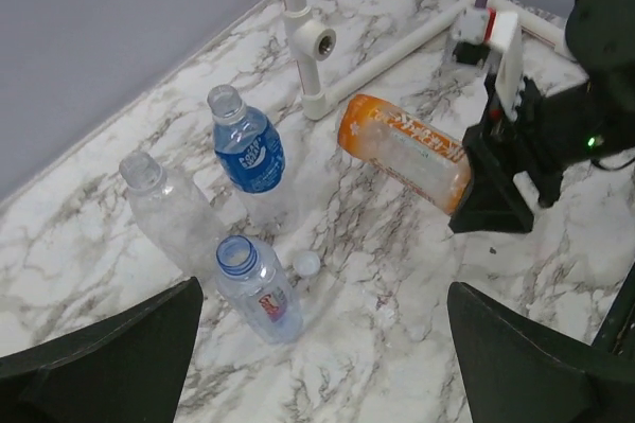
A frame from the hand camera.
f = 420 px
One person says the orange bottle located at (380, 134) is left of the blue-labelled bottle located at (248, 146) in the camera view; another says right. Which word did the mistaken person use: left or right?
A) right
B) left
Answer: B
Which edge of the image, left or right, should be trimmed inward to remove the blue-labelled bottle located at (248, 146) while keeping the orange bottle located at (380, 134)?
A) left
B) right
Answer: A
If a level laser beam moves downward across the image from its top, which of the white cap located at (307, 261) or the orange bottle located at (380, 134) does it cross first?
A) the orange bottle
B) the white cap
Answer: A
